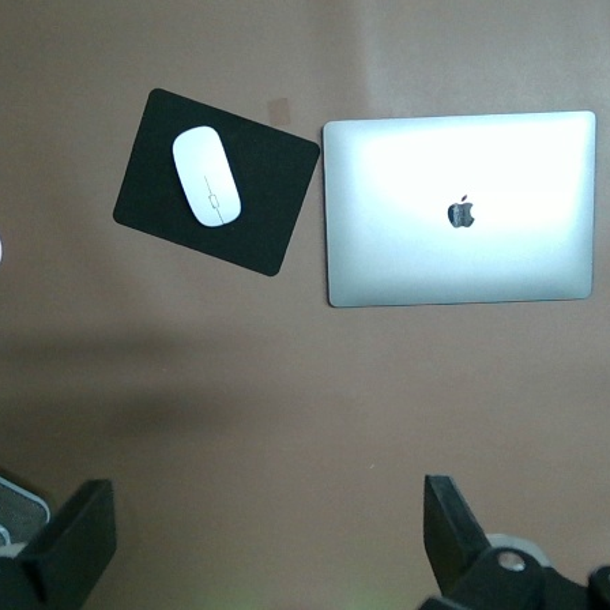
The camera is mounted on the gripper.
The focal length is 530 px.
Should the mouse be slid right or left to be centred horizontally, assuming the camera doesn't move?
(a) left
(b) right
(b)
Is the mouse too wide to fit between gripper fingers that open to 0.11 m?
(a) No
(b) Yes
(a)
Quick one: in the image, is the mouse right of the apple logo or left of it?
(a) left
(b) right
(a)
